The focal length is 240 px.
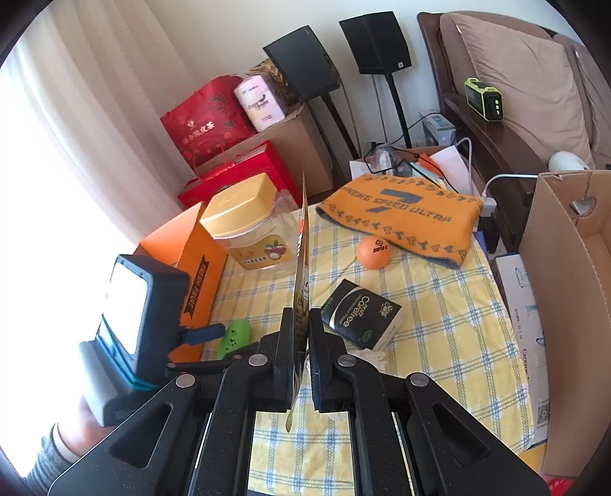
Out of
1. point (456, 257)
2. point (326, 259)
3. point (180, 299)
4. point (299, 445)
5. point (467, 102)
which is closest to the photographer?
point (180, 299)

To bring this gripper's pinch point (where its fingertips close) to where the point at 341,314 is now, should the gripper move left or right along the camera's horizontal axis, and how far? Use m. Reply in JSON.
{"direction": "right", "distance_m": 0.039}

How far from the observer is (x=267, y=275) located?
335mm

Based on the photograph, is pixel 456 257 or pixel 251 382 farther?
pixel 456 257

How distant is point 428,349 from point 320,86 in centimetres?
69.2

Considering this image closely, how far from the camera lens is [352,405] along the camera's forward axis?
0.209 ft

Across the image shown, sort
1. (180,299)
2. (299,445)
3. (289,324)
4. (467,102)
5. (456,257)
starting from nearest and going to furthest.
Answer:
(289,324)
(180,299)
(299,445)
(456,257)
(467,102)

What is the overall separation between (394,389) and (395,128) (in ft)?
3.281

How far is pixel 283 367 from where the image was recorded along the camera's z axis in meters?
0.076

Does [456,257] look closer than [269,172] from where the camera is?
Yes

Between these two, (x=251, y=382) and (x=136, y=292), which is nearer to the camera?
(x=251, y=382)

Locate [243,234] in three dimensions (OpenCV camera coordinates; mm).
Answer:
(-65, -23, 267)

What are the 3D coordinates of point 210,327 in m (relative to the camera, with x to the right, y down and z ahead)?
(-0.101, 0.083, 0.246)

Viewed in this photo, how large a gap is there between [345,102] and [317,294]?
2.704 ft

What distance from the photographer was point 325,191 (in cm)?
72.6

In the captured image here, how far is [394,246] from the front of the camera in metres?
0.271

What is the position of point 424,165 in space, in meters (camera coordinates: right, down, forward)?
(0.339, -0.240, 0.544)

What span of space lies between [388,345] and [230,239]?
0.212 m

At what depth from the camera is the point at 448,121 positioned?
598mm

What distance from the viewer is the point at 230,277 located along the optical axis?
1.219ft

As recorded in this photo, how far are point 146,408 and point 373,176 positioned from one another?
0.411 meters

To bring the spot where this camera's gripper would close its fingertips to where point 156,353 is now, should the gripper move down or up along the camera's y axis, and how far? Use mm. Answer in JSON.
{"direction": "down", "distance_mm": 25}

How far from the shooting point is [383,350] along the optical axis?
20.0cm

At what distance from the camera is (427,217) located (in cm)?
25.9

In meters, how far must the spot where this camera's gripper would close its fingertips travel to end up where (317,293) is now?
0.151

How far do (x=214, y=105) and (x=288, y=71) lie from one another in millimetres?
232

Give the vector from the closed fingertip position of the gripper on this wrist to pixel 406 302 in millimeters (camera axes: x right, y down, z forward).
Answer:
(109, 13, 91)
